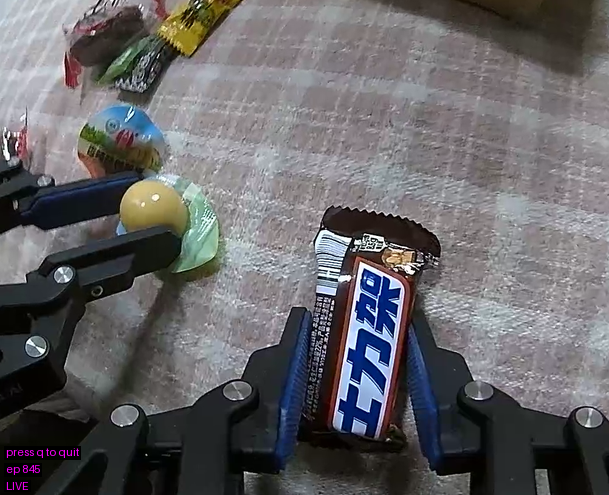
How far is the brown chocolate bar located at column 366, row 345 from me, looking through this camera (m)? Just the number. 0.102
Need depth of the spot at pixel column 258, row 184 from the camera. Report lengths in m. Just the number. 0.143
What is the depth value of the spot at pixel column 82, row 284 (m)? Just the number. 0.105
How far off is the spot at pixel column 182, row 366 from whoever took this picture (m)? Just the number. 0.142
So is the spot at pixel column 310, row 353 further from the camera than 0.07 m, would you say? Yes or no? Yes
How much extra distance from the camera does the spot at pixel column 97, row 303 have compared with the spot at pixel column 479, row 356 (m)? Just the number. 0.046
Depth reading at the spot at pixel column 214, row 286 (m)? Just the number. 0.142
